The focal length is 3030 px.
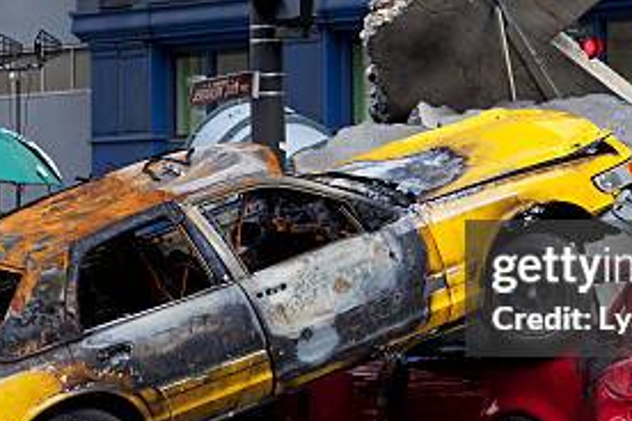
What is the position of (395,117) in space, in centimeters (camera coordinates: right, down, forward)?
(67, -79, 2581)

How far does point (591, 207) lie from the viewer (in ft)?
57.9

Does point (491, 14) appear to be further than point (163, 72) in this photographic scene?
No

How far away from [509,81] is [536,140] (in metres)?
6.94

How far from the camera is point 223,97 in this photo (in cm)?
1996

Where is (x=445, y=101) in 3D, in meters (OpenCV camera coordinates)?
(1.09, -0.92, 25.54)

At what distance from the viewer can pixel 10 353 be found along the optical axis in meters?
16.8

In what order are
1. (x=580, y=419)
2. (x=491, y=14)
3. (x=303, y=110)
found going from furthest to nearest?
(x=303, y=110)
(x=491, y=14)
(x=580, y=419)

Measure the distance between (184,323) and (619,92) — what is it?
8947 millimetres

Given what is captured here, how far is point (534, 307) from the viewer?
676 inches

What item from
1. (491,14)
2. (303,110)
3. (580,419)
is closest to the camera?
(580,419)

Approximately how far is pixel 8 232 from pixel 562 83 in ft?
27.6

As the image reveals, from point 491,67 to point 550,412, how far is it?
8182 millimetres

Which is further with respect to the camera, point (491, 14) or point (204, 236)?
point (491, 14)

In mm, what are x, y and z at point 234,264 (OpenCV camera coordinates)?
(-462, 306, 17221)

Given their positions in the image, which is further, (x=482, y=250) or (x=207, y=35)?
(x=207, y=35)

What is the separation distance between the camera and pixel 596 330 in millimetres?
17246

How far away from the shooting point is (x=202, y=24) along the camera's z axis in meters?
46.8

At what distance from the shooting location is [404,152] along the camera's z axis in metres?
18.4

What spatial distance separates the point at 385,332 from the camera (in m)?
17.2

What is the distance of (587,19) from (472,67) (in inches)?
644

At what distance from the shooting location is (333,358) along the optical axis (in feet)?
56.4

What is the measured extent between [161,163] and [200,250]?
1.09m
